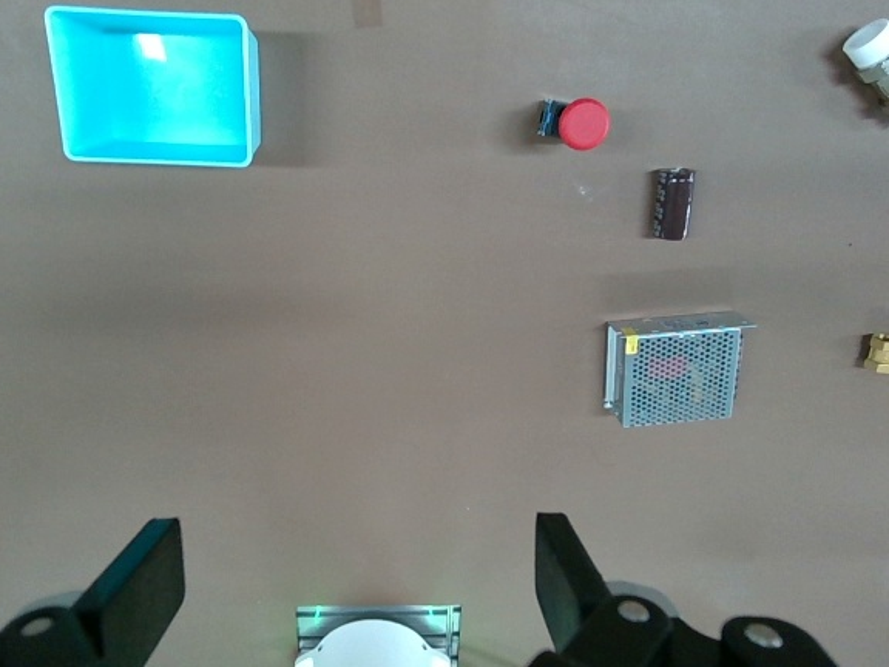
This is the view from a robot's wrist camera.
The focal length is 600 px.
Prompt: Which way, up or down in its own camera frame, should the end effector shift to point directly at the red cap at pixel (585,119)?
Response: up

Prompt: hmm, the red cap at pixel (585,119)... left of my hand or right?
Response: right

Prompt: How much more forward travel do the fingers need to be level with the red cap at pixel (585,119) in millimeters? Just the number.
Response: 307

